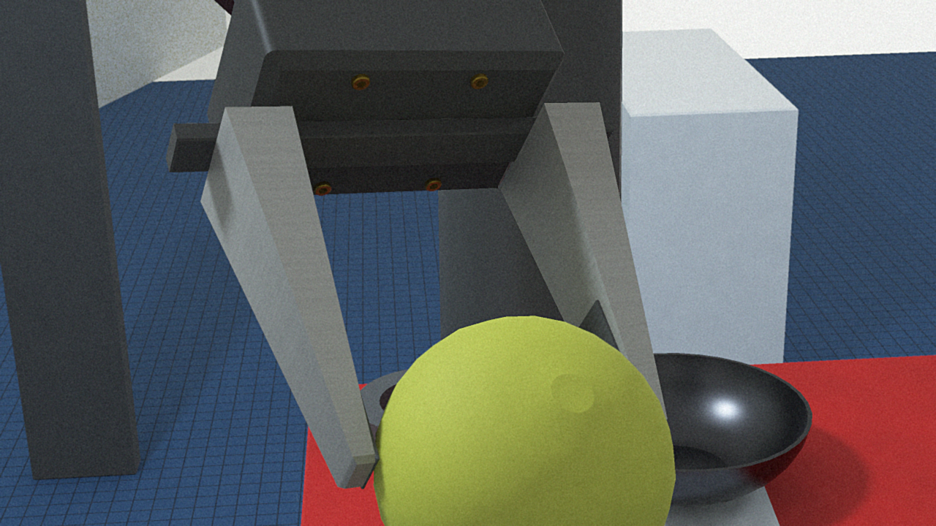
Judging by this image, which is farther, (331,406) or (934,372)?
(934,372)

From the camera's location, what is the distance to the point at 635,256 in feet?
8.837

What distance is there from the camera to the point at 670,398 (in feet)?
3.581

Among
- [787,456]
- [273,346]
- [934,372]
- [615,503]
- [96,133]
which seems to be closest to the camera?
[615,503]

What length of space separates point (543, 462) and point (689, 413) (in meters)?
0.794

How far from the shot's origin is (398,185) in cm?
42.1

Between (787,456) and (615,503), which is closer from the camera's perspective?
(615,503)

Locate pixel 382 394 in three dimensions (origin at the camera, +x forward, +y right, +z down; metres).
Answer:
(1.110, -0.066, 0.100)

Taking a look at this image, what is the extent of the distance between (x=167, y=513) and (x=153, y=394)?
48.6cm

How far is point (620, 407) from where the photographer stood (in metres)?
0.321

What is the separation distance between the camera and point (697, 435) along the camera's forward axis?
3.520ft

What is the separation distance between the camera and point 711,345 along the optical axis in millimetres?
2770

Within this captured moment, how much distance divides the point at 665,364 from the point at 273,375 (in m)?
2.040

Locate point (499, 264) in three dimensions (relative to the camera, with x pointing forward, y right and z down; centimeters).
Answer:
(61.9, 1.4, 0.1)

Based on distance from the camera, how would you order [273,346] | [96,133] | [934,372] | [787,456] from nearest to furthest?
[273,346] < [787,456] < [934,372] < [96,133]

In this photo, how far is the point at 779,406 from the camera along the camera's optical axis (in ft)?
3.433

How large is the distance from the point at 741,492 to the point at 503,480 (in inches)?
26.64

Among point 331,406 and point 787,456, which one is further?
point 787,456

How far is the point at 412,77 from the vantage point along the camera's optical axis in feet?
1.257

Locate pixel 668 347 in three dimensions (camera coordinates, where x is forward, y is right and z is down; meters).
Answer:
(2.766, 0.382, 0.161)

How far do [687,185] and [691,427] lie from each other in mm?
1611

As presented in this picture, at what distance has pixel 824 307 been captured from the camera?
3.315 m

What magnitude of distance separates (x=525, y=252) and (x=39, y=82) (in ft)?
6.373
